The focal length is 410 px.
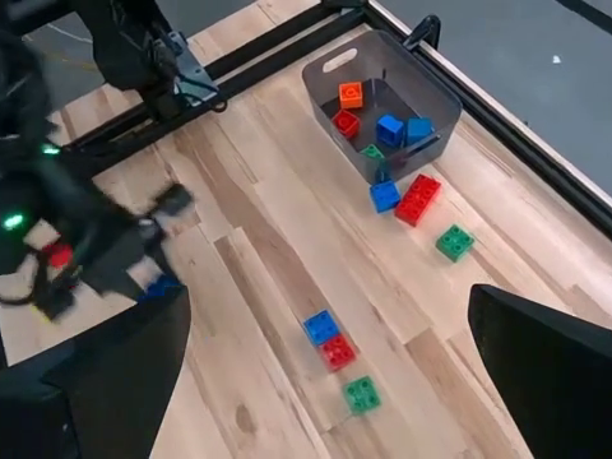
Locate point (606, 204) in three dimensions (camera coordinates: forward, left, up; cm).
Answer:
(50.1, -35.9, 3.0)

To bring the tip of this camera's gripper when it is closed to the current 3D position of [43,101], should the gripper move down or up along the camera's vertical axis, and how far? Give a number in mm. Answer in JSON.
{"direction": "up", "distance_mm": 123}

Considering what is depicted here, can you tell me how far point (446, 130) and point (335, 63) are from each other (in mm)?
194

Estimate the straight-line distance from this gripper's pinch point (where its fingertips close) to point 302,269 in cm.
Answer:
42.6

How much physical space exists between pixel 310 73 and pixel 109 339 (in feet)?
1.87

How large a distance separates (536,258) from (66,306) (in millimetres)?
516

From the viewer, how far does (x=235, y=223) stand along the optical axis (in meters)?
0.58

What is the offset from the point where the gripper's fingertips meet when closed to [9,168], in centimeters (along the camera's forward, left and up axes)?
(20.1, 23.6, 6.5)

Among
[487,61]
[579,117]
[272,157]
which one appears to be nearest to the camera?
[272,157]

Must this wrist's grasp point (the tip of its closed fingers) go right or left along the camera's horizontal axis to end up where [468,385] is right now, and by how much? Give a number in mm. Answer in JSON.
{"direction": "right", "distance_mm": 168}

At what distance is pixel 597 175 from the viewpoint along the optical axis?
143.9 cm

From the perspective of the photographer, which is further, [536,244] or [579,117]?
[579,117]

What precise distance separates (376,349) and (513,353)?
1.336ft

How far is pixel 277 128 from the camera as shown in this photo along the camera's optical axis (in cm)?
64.1

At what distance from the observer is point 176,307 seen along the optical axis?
0.10 m

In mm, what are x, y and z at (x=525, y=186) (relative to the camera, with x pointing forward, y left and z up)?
(539, -283, 55)

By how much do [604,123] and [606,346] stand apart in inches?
71.96

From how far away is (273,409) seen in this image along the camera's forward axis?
46.5cm

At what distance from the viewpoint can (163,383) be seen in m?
0.09

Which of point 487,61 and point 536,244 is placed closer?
point 536,244

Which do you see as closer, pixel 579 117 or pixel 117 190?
pixel 117 190

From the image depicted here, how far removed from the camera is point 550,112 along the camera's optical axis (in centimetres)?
157.4

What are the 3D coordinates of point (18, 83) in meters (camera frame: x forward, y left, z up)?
(0.312, 0.224, 0.113)

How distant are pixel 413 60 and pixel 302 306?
0.36 m

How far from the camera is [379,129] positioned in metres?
0.58

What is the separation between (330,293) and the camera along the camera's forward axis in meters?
0.52

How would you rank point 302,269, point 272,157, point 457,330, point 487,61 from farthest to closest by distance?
1. point 487,61
2. point 272,157
3. point 302,269
4. point 457,330
